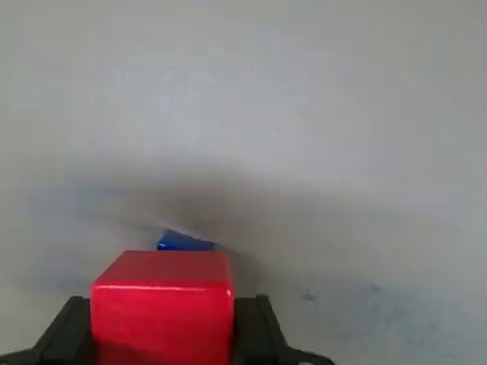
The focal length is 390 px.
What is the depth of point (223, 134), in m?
0.234
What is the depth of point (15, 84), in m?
0.238
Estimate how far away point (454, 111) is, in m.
0.228
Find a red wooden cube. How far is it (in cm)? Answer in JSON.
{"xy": [161, 331], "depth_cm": 12.0}
